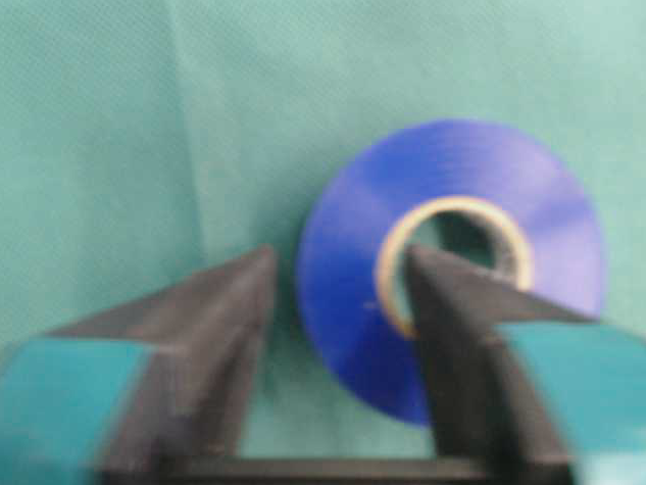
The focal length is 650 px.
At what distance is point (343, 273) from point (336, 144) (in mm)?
37

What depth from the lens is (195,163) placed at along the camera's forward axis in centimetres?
16.5

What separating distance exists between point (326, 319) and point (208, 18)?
0.268 feet

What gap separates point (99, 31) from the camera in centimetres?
16.2

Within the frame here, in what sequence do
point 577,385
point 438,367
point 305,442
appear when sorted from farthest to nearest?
point 305,442 → point 438,367 → point 577,385

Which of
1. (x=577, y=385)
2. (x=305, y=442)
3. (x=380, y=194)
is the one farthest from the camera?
(x=305, y=442)

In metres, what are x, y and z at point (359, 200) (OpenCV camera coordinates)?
(0.008, -0.010, 0.148)

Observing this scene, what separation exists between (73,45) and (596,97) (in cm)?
13.5

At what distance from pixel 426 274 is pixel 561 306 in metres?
0.03

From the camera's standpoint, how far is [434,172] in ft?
0.49

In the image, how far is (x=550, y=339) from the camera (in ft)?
0.29

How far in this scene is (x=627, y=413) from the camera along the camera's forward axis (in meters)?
0.08

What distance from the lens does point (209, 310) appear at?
4.22 inches

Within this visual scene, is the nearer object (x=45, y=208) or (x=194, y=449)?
(x=194, y=449)

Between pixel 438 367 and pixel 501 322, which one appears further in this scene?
pixel 438 367

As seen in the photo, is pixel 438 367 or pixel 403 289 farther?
pixel 403 289

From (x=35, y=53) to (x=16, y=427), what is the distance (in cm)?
11.8

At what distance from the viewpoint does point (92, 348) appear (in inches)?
3.47

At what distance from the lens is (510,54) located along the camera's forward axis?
0.17 meters

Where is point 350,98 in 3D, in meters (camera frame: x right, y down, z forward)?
(0.007, -0.037, 0.167)

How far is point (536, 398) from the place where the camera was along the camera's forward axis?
7.8cm

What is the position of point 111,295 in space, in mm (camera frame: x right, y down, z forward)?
(-54, 14, 164)

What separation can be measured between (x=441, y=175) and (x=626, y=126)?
0.193 feet
